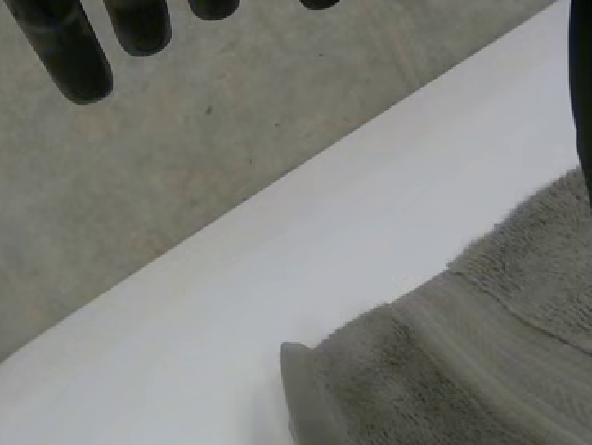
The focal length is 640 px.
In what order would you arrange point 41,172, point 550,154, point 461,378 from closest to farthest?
point 461,378, point 550,154, point 41,172

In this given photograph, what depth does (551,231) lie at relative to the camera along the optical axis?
1.061 feet

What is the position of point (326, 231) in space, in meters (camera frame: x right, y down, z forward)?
(0.024, 0.007, 0.498)

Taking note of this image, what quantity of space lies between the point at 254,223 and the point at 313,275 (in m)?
0.189

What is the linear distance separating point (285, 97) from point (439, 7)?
195mm

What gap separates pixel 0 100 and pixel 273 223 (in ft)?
0.949

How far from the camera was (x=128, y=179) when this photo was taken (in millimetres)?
676

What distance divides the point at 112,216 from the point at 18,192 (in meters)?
0.091

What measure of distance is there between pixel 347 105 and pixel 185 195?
0.199 metres

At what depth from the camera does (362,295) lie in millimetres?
377

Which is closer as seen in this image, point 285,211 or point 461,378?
point 461,378

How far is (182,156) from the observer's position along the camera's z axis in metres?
0.681

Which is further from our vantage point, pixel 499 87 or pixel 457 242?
pixel 499 87

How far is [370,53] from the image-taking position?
696 millimetres

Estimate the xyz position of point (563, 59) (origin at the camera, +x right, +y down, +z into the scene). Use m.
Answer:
(0.227, -0.139, 0.536)

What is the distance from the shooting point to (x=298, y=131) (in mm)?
700

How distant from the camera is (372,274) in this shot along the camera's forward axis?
15.47 inches

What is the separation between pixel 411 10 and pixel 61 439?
53.4cm

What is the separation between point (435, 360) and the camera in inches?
11.20

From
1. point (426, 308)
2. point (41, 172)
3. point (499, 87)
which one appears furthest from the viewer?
point (41, 172)

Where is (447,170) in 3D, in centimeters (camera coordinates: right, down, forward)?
(11.1, -3.8, 46.7)

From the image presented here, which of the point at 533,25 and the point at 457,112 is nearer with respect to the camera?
the point at 457,112

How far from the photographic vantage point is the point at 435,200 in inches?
17.04
